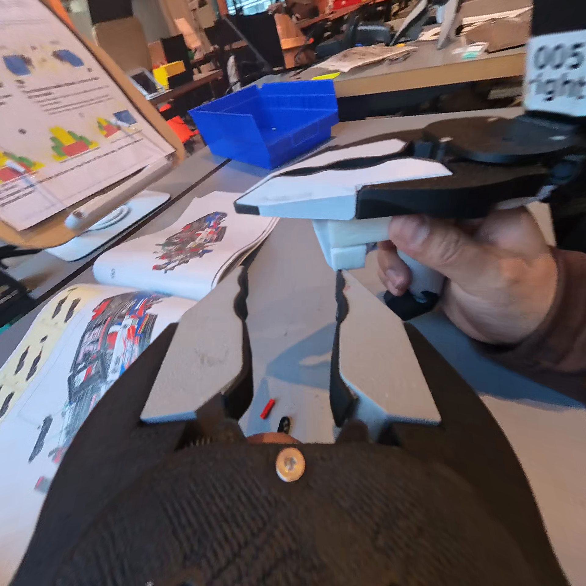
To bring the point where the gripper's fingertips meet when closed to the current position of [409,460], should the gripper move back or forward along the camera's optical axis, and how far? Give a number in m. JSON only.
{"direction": "back", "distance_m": 0.102}

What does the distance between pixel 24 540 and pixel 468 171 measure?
1.083ft

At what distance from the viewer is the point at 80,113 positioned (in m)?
0.382

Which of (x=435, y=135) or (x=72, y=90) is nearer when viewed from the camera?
(x=435, y=135)

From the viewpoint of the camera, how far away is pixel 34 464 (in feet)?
0.618

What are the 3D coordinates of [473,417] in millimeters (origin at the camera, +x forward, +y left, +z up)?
(62, -45, -31)

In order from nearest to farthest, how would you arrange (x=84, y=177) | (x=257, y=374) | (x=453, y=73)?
(x=257, y=374) < (x=84, y=177) < (x=453, y=73)

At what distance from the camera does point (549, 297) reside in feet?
0.436

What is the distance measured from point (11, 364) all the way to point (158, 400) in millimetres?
319

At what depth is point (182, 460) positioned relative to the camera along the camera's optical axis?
0.050 metres

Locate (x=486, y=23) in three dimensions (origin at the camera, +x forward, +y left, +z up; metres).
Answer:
(0.580, -0.455, 0.635)

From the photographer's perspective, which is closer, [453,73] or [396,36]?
[453,73]

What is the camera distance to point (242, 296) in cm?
10.7

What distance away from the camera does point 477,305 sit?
5.81 inches

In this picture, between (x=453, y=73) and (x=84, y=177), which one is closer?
(x=84, y=177)

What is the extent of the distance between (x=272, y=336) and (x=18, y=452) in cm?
22.2

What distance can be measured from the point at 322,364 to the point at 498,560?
0.172 meters

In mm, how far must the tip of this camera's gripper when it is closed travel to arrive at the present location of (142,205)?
507

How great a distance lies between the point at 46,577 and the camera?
40 millimetres

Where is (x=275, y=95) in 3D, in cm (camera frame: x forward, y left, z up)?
(63.2, 4.6, 50.7)

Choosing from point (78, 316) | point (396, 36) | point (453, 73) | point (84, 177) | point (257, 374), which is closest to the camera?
point (257, 374)

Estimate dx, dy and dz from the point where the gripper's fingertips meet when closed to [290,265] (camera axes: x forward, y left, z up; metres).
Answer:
(0.151, 0.003, 0.019)

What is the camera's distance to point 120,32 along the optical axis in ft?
4.536

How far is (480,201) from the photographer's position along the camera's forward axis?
0.100m

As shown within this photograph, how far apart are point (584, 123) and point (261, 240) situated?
11.32 inches

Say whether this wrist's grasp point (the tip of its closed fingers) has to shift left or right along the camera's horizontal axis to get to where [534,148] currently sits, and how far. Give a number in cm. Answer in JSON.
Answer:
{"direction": "right", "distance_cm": 10.0}

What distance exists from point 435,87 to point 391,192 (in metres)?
0.629
